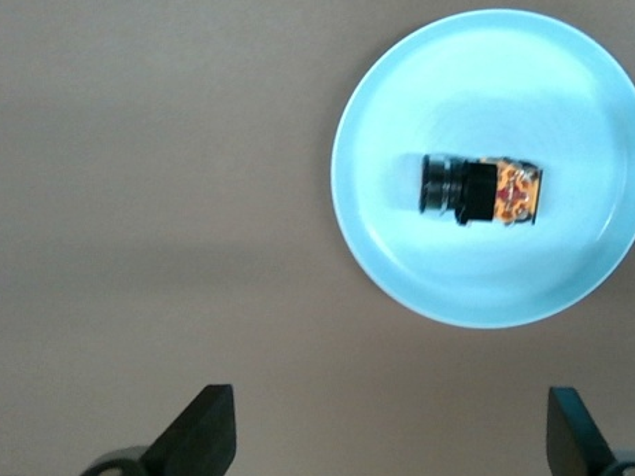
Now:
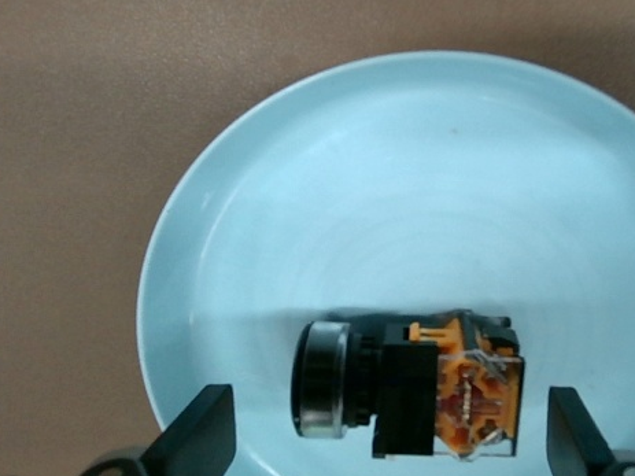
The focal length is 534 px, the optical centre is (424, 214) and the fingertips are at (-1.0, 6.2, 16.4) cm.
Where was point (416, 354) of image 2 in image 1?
[486, 167]
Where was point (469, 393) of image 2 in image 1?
[512, 188]
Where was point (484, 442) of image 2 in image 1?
[519, 216]
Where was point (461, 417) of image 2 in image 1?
[507, 202]
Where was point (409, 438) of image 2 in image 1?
[481, 210]
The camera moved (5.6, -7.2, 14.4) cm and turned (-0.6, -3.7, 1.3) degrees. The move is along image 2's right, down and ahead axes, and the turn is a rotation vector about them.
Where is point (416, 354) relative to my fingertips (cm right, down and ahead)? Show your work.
Same point in image 1: (486, 167)
Lens distortion: small
Corrected for the turn = (486, 167) rotated by (0.6, 3.7, -1.3) degrees = (520, 159)
Parallax in y = 159 - 354 = -195 px
Pixels from centre = 159 - 214 = -55 px
Depth = (focal length * move down - pixels from centre * move ahead) / parallax = (534 * (-7.2) - (-55) * 14.4) / (-195) = (-3844.8 - (-792)) / (-195) = -3052.8 / (-195) = 15.7 cm
Right of the camera = (x - centre x) * depth / focal length = (416 - 424) * 15.7 / 534 = -0.2 cm
Down from the camera = (y - centre y) * depth / focal length = (354 - 214) * 15.7 / 534 = 4.1 cm
From the fingertips = (right, down, depth) - fingertips = (-0.2, 4.1, 15.7) - (-1.0, 6.2, 16.4) = (0.8, -2.1, -0.7) cm
Between the fingers? no
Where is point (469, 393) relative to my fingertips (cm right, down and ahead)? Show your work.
Same point in image 1: (512, 188)
Lens distortion: small
Corrected for the turn = (512, 188) rotated by (0.6, 3.7, -1.3) degrees = (547, 180)
Parallax in y = 180 - 393 = -213 px
Pixels from centre = 180 - 214 = -34 px
Depth = (focal length * move down - pixels from centre * move ahead) / parallax = (534 * (-7.2) - (-34) * 14.4) / (-213) = (-3844.8 - (-489.6)) / (-213) = -3355.2 / (-213) = 15.8 cm
Right of the camera = (x - centre x) * depth / focal length = (469 - 424) * 15.8 / 534 = 1.3 cm
Down from the camera = (y - centre y) * depth / focal length = (393 - 214) * 15.8 / 534 = 5.3 cm
From the fingertips = (right, down, depth) - fingertips = (1.3, 5.3, 15.8) - (-1.0, 6.2, 16.4) = (2.3, -0.9, -0.6) cm
Between the fingers? maybe
